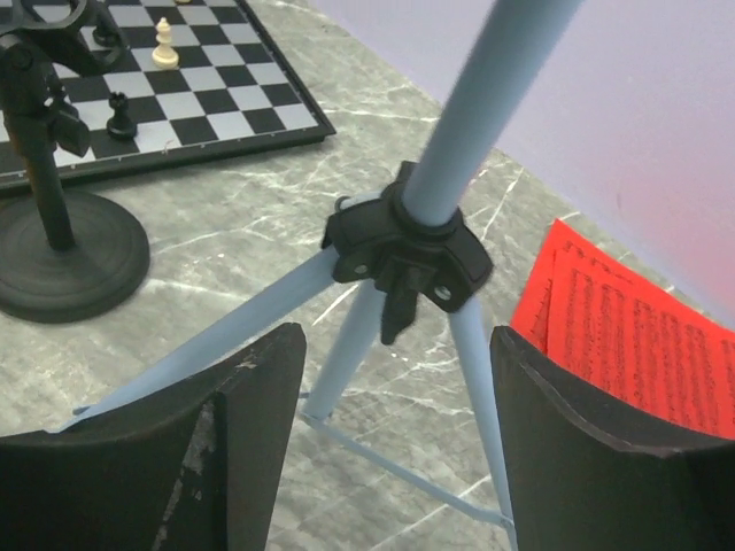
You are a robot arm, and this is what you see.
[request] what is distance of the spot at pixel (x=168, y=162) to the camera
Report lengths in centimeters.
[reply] 46.5 cm
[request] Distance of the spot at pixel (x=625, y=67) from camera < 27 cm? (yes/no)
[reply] No
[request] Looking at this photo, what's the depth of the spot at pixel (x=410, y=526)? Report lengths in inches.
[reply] 14.2 in
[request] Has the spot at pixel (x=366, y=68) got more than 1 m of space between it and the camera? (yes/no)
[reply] No
